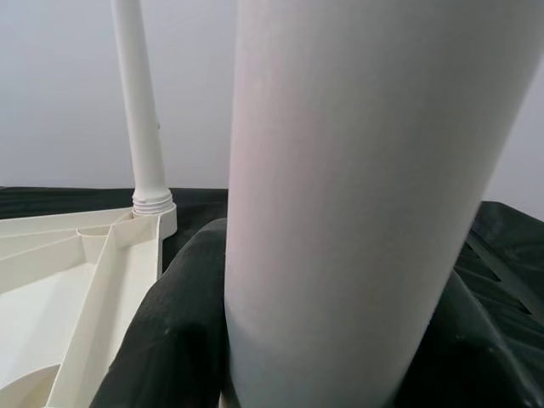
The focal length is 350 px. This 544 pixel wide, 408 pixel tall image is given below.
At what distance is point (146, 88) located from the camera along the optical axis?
35.5 centimetres

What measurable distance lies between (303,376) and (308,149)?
3.6cm

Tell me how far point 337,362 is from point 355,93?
0.042 m

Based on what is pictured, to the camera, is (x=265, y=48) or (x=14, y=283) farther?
(x=14, y=283)

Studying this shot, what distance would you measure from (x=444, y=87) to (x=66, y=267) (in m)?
0.378

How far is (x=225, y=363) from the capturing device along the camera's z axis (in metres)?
0.061

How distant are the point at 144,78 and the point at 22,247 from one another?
0.202 m

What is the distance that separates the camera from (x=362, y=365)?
0.055 meters

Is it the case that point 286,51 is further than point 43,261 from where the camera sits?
No

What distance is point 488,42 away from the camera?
0.044 meters

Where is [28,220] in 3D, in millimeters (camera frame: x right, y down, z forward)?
(-244, 20, 342)

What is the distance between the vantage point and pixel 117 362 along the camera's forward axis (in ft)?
0.177

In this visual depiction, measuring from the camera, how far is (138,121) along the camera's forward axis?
363 mm

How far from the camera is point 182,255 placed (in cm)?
6.6

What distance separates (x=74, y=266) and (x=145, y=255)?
0.223ft

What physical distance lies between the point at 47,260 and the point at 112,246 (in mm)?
58

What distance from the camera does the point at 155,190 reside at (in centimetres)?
38.9

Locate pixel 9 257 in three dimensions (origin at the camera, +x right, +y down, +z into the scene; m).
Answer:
(-0.237, 0.052, 0.309)

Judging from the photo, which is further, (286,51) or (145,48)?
(145,48)

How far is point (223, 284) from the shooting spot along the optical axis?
0.200 ft

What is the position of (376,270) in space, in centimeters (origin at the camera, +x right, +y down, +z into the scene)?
(1.8, 1.2, 5.7)
